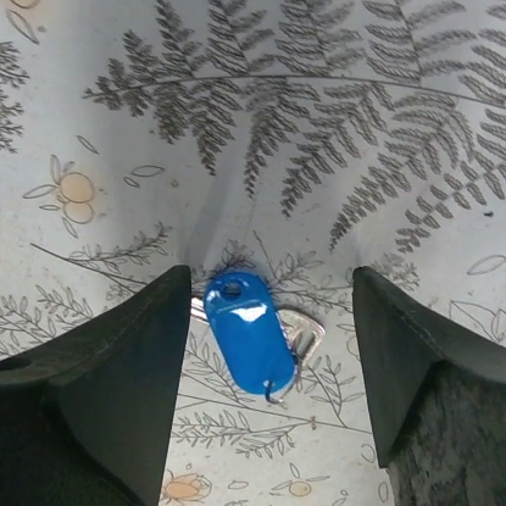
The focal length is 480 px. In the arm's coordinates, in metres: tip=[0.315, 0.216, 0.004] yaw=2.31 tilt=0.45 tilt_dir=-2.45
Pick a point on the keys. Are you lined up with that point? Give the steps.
Keys: at (249, 348)
Going straight down, the gripper lands at: (271, 273)
Offset right in the image ≈ -0.008 m
Offset up in the image ≈ -0.024 m
Image right, in the arm's axes = (cos(yaw), sin(yaw)) = (cos(2.31), sin(2.31)) = (-0.674, 0.739)
Image up, in the arm's axes = (-sin(yaw), cos(yaw)) = (-0.739, -0.674)
Move = offset right × image right + offset up × image up = -0.008 × (-0.674, 0.739) + (-0.024) × (-0.739, -0.674) = (0.023, 0.010) m
Goal = tip + move = (0.315, 0.216) + (0.023, 0.010) = (0.338, 0.226) m
Distance to move = √(0.023² + 0.010²) = 0.025 m
Lined up (within 0.02 m)? 0.025 ≥ 0.02, so no
